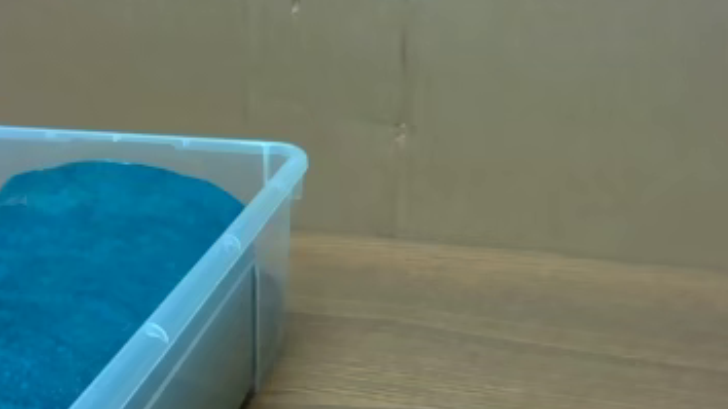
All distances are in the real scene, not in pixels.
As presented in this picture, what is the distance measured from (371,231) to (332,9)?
0.207 meters

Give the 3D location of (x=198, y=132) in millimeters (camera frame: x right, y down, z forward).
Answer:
(-162, -69, 660)

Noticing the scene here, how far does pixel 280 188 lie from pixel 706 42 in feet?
1.271

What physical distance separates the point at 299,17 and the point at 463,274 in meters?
0.270

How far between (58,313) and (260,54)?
0.395 meters

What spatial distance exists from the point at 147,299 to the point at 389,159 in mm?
364

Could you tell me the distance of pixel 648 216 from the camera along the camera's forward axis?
601mm

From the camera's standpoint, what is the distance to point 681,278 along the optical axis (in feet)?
1.894

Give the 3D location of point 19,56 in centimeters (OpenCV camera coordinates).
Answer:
(-34.0, -14.5, 67.1)

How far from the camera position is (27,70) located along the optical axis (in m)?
0.674

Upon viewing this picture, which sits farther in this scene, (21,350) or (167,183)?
(167,183)

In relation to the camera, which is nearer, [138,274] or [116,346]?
[116,346]

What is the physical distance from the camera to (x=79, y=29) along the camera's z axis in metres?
0.650

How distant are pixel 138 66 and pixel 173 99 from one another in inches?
1.74

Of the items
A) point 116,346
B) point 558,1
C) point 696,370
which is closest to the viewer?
point 116,346

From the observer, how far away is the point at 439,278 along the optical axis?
0.568 meters

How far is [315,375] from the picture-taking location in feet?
1.416

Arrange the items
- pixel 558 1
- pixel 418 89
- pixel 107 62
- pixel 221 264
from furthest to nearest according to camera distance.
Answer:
pixel 107 62 → pixel 418 89 → pixel 558 1 → pixel 221 264

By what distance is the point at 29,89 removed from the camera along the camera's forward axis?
68.0cm

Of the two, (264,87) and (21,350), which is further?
(264,87)

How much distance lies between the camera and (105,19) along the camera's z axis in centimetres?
64.2

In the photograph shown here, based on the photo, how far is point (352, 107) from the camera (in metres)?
0.624

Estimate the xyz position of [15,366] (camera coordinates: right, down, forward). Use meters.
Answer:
(-0.125, 0.058, 0.234)
